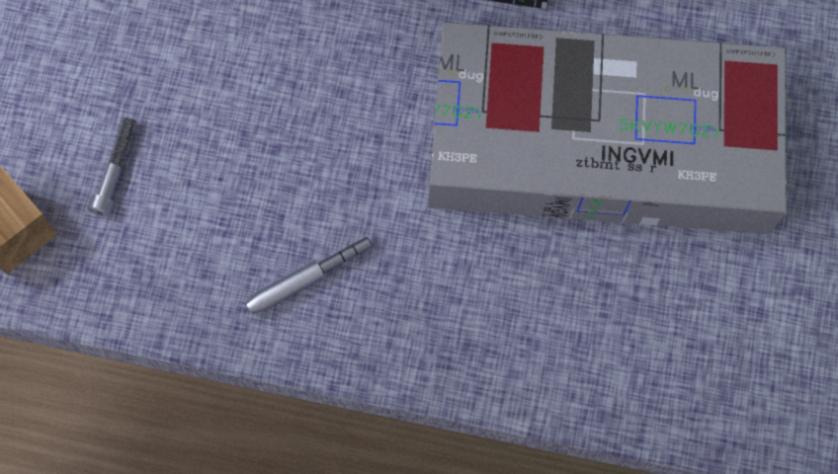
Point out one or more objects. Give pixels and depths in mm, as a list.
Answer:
- plug (302, 277): 688 mm
- bolt (113, 170): 706 mm

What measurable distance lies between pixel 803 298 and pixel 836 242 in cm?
3.7

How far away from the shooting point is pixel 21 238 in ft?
2.224

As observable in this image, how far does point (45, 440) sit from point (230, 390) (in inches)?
7.74

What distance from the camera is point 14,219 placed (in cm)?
67.2

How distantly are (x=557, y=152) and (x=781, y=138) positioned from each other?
11.4 cm

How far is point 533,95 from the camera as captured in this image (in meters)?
0.692

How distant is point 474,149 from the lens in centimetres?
68.2

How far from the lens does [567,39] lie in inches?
27.60

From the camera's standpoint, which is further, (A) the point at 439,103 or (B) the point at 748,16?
(B) the point at 748,16

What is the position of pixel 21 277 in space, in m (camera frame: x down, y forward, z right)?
(0.021, 0.698, -0.206)

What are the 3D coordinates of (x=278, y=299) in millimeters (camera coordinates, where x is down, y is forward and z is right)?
(32, 687, -72)

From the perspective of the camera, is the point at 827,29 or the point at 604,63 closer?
the point at 604,63

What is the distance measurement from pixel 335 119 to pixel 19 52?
17.8 cm

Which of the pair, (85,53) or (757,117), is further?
(85,53)

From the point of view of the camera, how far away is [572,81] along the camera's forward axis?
0.694m

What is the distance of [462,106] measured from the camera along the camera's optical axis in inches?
27.14

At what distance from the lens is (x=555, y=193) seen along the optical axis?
676 millimetres
